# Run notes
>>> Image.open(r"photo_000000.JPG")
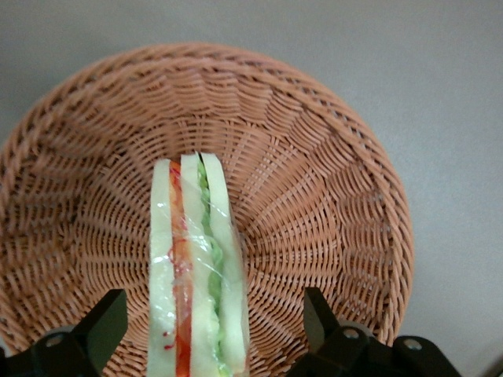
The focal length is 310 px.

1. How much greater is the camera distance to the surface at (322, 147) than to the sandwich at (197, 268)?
1.9 inches.
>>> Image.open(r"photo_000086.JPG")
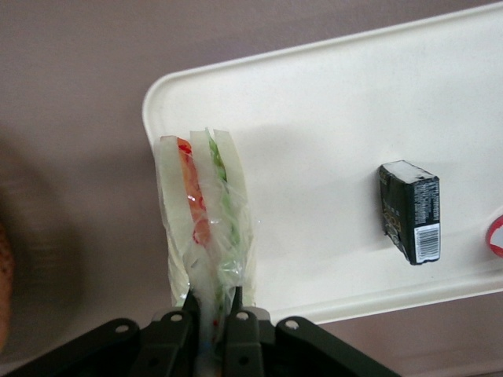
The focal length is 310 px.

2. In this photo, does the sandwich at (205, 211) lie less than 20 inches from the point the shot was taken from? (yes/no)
Yes.
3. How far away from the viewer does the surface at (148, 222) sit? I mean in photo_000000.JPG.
9.6 inches.
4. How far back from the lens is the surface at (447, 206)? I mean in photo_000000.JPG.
9.9 inches.
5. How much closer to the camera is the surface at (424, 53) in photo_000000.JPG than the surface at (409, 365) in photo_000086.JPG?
5.1 inches.
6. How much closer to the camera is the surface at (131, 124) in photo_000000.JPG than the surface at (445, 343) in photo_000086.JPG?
4.9 inches.
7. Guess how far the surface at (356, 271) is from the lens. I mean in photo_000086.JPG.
12.3 inches.
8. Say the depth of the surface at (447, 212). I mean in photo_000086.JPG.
11.5 inches.
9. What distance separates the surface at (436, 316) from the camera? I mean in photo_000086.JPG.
13.2 inches.
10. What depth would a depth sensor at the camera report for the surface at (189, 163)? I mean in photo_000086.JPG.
7.3 inches.
